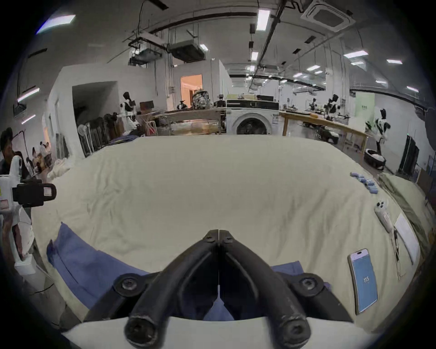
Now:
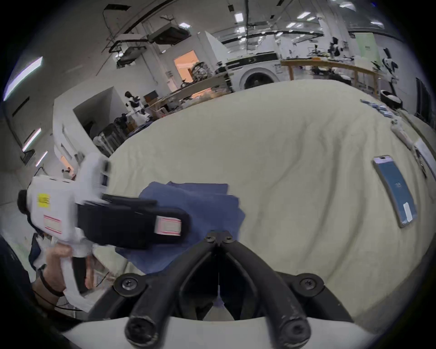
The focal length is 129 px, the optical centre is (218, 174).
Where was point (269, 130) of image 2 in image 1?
[256, 206]
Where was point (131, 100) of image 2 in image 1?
[126, 102]
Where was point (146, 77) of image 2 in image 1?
[150, 85]
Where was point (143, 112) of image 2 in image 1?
[133, 119]
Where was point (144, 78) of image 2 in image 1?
[147, 85]
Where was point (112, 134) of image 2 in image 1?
[98, 129]
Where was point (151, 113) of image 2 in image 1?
[140, 123]
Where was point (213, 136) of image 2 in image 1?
[194, 195]
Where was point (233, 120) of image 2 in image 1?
[219, 178]
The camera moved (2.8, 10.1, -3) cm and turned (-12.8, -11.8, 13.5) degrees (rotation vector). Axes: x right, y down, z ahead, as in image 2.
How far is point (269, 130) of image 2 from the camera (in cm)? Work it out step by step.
In image 1: (256, 206)
Lens distortion: too large to triangulate
Depth ~ 31.8 cm
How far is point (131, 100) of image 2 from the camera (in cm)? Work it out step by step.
In image 1: (126, 102)
Lens distortion: too large to triangulate
Depth ~ 280.2 cm
